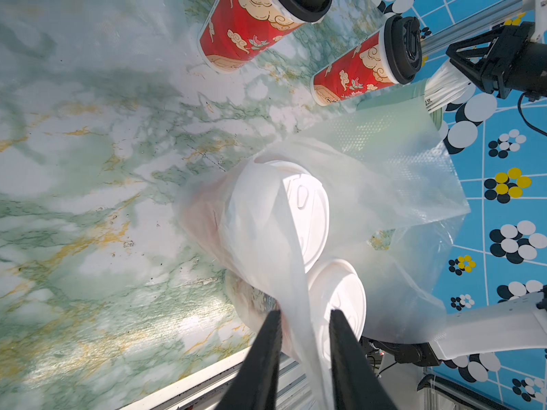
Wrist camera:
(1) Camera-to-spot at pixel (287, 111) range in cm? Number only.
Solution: 39.9
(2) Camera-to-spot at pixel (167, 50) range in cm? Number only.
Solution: 28.9
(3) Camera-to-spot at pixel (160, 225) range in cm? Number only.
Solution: 28.9
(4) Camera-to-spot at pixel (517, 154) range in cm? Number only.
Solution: 52.7
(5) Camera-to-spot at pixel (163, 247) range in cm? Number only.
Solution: 29.1
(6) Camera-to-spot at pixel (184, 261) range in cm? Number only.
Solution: 30.5
